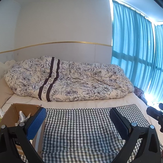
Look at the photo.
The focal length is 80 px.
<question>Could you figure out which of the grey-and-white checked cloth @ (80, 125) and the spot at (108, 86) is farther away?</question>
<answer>The spot at (108, 86).</answer>
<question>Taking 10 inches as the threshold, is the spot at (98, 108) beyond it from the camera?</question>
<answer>Yes.</answer>
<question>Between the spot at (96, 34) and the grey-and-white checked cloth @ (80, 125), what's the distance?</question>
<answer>138.2 centimetres.</answer>
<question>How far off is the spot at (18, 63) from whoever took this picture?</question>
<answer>81.0 centimetres.</answer>
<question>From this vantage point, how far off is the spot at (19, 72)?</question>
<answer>69.7 centimetres.</answer>
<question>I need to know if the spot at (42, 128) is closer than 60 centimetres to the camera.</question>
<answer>Yes.</answer>
